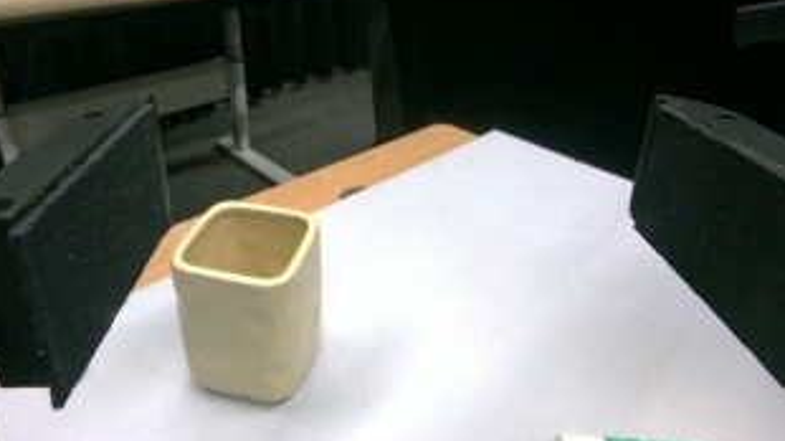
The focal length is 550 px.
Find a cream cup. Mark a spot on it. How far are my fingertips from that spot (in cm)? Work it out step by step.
Where the fingertips would meet: pixel (412, 176), depth ≈ 11.2 cm
Cream cup: pixel (246, 297), depth ≈ 32.0 cm
Forward = object depth − fingertip depth = 32.0 − 11.2 = 20.8 cm
Right of the fingertips ≈ -7.6 cm
Down from the fingertips ≈ 8.3 cm
Straight-line distance = √(forward² + right² + down²) = √(20.8² + (-7.6)² + 8.3²) = 23.6 cm
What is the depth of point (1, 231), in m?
0.063
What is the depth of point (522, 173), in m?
0.672
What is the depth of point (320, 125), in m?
2.315
